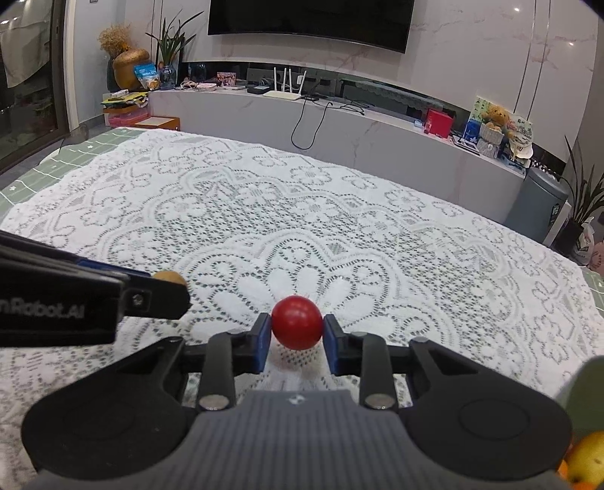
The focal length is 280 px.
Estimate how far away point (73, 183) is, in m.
0.32
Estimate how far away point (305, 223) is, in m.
0.30
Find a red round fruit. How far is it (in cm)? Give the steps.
Location: (296, 322)
Edges: (295, 295), (299, 350)
Span in pixels = √((299 − 295)² + (350 − 295)²) = 55 px
True span ≈ 2.8 cm
Distance = focal length × true span / span in pixels = 280 × 2.8 / 55 = 14.3 cm
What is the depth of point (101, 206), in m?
0.28
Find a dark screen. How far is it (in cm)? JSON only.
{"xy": [310, 19], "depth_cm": 113.5}
